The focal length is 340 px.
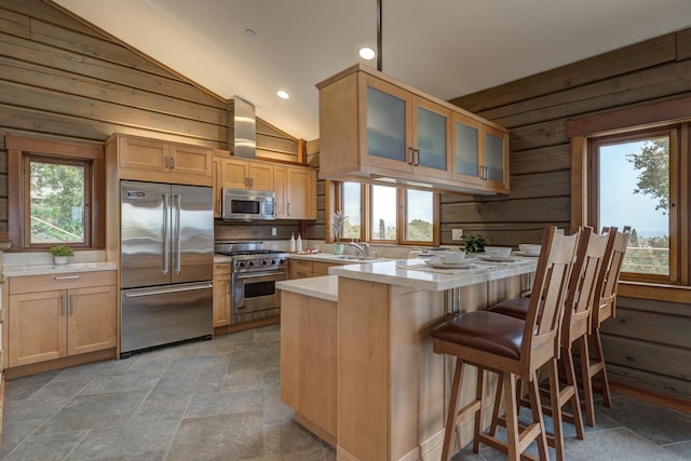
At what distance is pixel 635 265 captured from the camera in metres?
2.58

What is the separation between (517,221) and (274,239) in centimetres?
339

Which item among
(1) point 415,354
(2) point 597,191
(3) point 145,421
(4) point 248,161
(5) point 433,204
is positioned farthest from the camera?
(4) point 248,161

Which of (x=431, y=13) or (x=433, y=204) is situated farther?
(x=433, y=204)

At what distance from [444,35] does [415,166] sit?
1.29 metres

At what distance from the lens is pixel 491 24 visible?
2510 mm

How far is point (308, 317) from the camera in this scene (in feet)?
6.64

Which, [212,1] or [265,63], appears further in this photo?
[265,63]

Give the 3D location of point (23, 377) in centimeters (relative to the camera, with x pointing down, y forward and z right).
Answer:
(126, 292, -277)

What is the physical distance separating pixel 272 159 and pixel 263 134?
41 centimetres

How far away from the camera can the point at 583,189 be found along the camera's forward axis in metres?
2.69

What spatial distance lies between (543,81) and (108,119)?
4406 millimetres

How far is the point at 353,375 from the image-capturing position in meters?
1.69

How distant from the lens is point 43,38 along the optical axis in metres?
3.40

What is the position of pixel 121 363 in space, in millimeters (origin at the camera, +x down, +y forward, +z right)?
(1262, 3229, -2129)

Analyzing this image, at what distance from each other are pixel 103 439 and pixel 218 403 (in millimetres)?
675

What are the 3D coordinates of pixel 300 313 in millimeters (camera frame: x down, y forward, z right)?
(507, 2074, -274)

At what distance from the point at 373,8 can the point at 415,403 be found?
2755 millimetres

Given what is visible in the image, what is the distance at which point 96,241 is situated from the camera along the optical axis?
3.70 m

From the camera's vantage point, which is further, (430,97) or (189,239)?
(189,239)

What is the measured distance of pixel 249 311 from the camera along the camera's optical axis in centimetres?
428

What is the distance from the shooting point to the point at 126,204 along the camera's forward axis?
3357 mm

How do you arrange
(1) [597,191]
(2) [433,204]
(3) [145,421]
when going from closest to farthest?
(3) [145,421] < (1) [597,191] < (2) [433,204]
